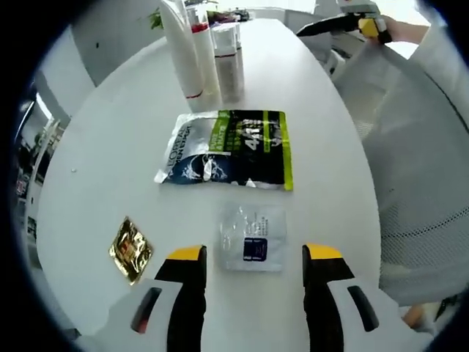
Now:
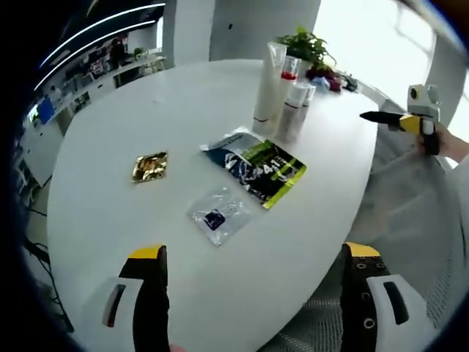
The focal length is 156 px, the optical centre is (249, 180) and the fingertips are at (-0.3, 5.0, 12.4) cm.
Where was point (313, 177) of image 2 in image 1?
[296, 119]
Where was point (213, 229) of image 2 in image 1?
[263, 259]
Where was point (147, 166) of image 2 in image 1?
[126, 253]
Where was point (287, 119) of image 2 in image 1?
[228, 74]
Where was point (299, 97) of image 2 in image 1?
[230, 41]
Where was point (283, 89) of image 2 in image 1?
[202, 45]
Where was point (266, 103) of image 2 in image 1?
[193, 72]
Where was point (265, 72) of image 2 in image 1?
[174, 39]
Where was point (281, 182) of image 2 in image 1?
[277, 147]
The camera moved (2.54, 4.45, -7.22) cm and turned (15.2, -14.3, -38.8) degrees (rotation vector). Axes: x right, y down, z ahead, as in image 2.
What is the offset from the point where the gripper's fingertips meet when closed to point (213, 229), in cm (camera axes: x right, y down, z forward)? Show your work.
In image 1: (263, 259)
Lens distortion: small
Without the rotation = (263, 259) rotated by (-15.2, 14.3, 38.8) degrees = (227, 322)
Shift in y = 322 - 229 = 93 px
Pixels from centre = 322 - 180 = 142 px
Depth = (focal length · move down - pixels from centre · move ahead) / shift = (156 · 4.45 - 142 · (-7.22)) / 93 = (694.2 - (-1025.24)) / 93 = 1719.44 / 93 = 18.5 cm
Right of the camera ≈ -4.6 cm
Down from the camera ≈ 6.1 cm
From the fingertips = (right, down, depth) - fingertips = (-4.6, 6.1, 18.5) - (-0.3, 5.0, 12.4) = (-4.3, 1.1, 6.1) cm
If I closed now, would that point be between the fingertips? no
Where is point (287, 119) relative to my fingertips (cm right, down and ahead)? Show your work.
In image 1: (228, 74)
Lens distortion: too large to triangulate
Depth by eye ≈ 26.3 cm
Right of the camera ≈ 6.9 cm
Down from the camera ≈ -11.1 cm
From the fingertips = (right, down, depth) - fingertips = (6.9, -11.1, 26.3) - (-0.3, 5.0, 12.4) = (7.2, -16.1, 13.9) cm
If I closed now, would that point be between the fingertips? no
